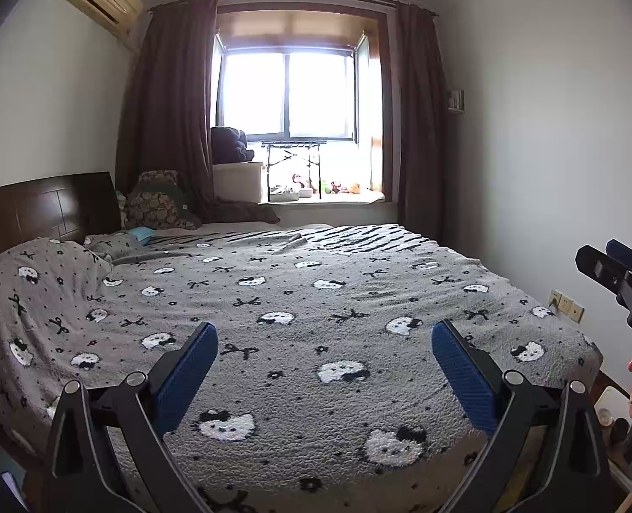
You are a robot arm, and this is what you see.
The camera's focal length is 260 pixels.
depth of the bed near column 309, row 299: 29 inches
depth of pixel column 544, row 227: 42 inches
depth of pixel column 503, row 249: 56 inches
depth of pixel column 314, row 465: 11 inches
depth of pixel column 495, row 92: 48 inches
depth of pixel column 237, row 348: 21 inches
